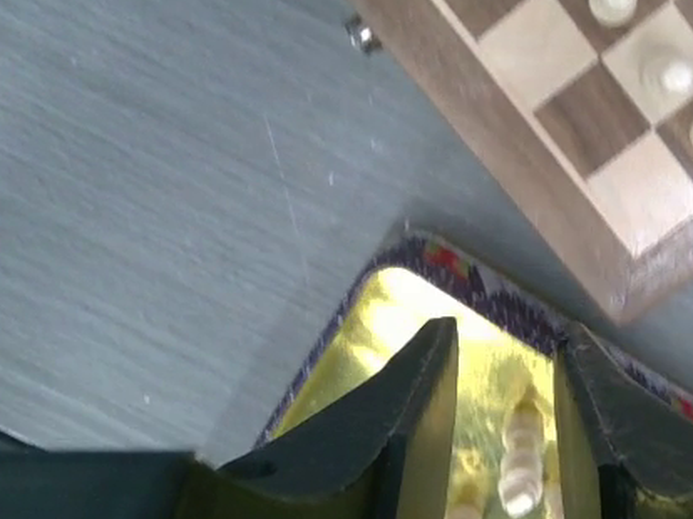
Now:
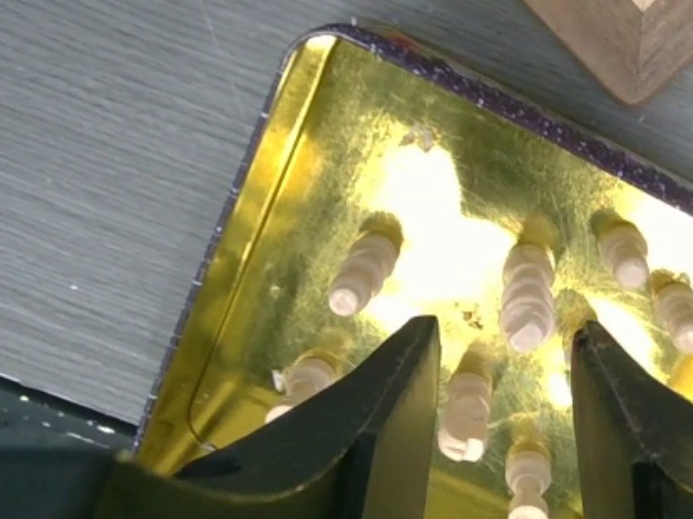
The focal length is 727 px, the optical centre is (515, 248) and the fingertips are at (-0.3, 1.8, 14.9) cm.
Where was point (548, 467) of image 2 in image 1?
out of view
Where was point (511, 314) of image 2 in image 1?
[508, 480]
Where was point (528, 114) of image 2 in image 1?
[538, 324]
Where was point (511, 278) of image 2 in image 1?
[510, 443]
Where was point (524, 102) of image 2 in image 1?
[536, 307]
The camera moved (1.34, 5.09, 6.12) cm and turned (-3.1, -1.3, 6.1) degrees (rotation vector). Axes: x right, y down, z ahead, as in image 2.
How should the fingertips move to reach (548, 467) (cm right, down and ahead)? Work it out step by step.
Match in image 1: out of view, so can't triangulate
Estimated depth ≈ 26.6 cm
Right of the camera = (x - centre x) · depth / focal length = (548 - 515) · 26.6 / 727 = 1.2 cm
Down from the camera = (y - centre y) · depth / focal length = (467 - 248) · 26.6 / 727 = 8.0 cm
From the fingertips = (right, down, depth) - fingertips = (1.2, 8.0, 26.6) - (-0.3, 1.8, 14.9) = (1.5, 6.2, 11.7) cm
If I closed now, would that point be between the fingertips? no
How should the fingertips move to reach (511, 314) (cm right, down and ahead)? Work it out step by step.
Match in image 1: (508, 480)
Lens distortion: small
Without the rotation = (508, 480) rotated by (3.1, 1.3, -6.1) degrees = (547, 436)
Shift in y = 436 - 314 = 122 px
Pixels from centre = 436 - 248 = 188 px
Depth = (focal length · move down - pixels from centre · move ahead) / shift = (727 · 5.09 - 188 · 6.12) / 122 = (3700.43 - 1150.56) / 122 = 2549.87 / 122 = 20.9 cm
Right of the camera = (x - centre x) · depth / focal length = (511 - 515) · 20.9 / 727 = -0.1 cm
Down from the camera = (y - centre y) · depth / focal length = (314 - 248) · 20.9 / 727 = 1.9 cm
From the fingertips = (right, down, depth) - fingertips = (-0.1, 1.9, 20.9) - (-0.3, 1.8, 14.9) = (0.2, 0.1, 6.0) cm
If I closed now, would that point be between the fingertips? no
